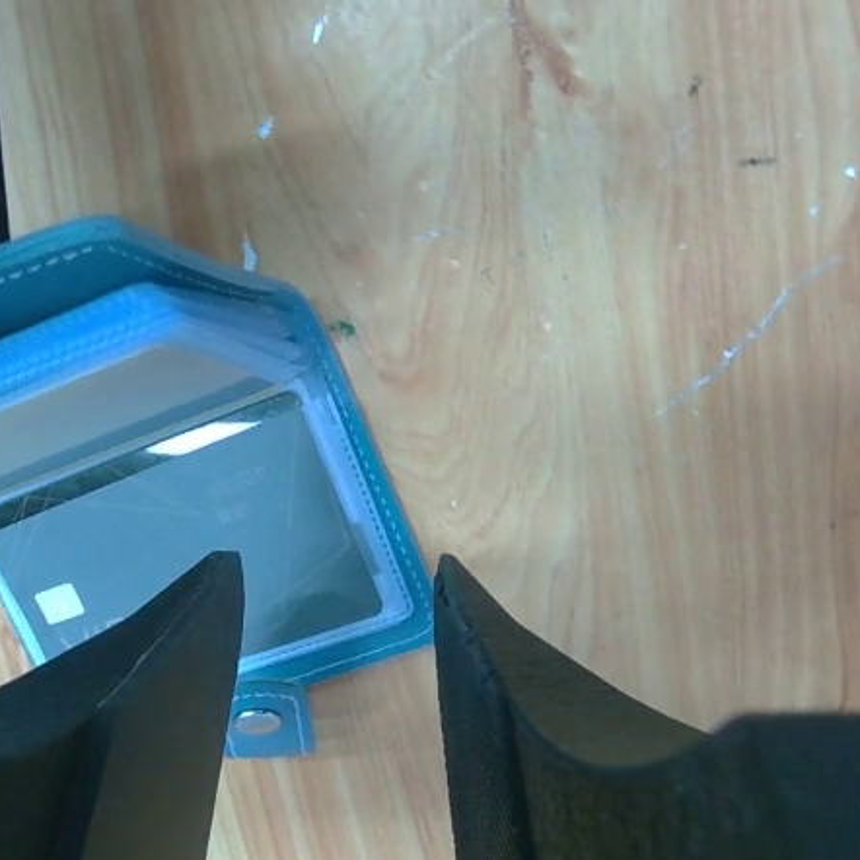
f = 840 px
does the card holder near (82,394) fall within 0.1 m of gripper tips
yep
